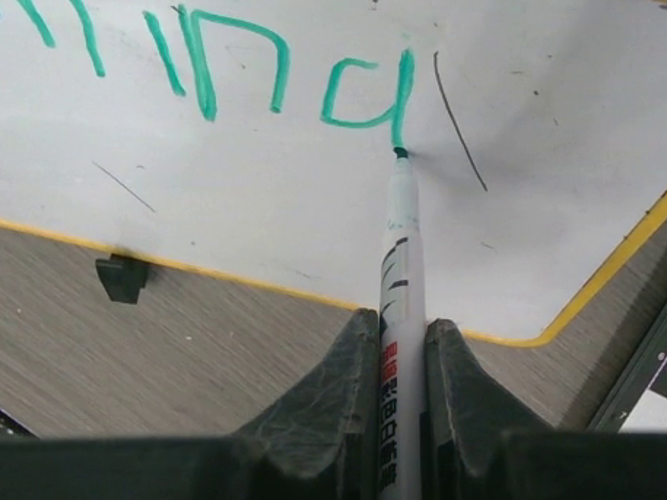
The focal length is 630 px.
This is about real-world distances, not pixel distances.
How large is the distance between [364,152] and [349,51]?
1.59 inches

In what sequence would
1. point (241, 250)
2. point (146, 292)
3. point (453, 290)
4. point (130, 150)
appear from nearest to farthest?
1. point (130, 150)
2. point (453, 290)
3. point (241, 250)
4. point (146, 292)

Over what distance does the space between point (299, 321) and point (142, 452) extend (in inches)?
11.78

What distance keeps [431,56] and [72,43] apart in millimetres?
98

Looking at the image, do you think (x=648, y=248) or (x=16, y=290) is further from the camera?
(x=16, y=290)

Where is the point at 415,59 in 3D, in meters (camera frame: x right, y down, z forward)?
(0.019, -0.043, 0.141)

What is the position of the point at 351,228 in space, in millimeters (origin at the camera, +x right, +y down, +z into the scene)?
(7, -8, 227)

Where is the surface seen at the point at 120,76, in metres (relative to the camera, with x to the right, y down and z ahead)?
(-0.058, -0.048, 0.185)

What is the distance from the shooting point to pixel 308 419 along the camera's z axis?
0.284 feet

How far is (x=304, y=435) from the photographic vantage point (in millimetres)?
81

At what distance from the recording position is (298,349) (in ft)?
1.109

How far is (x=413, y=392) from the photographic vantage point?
11.1cm

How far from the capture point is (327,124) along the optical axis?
6.94 inches

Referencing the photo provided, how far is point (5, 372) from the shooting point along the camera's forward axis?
372 millimetres

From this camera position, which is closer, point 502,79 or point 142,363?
point 502,79

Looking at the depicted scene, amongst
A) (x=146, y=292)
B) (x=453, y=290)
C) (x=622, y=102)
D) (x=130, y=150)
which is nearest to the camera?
(x=622, y=102)

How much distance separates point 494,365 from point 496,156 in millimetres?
184

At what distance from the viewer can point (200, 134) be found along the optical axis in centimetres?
20.1

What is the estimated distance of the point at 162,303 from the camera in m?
0.346

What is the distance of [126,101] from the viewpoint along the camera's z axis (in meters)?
0.197

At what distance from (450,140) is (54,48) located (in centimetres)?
11.0

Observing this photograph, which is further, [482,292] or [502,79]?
[482,292]

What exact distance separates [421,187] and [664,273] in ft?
0.576
